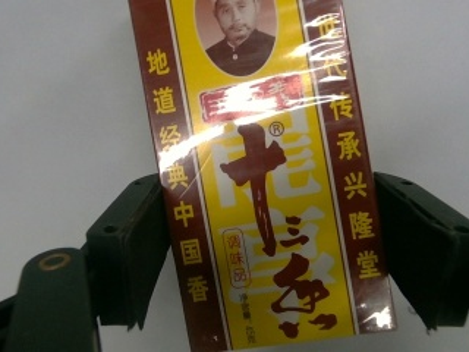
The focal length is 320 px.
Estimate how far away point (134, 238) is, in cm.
6.6
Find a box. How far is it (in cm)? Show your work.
Position in the image: (248, 75)
Opposite edges: (162, 182), (365, 146)
Span in the image = √((365 − 162)² + (182 − 146)²) = 206 px
True span ≈ 5.5 cm
Distance = focal length × true span / span in the image = 320 × 5.5 / 206 = 8.5 cm
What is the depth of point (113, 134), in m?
0.118
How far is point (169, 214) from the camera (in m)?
0.082
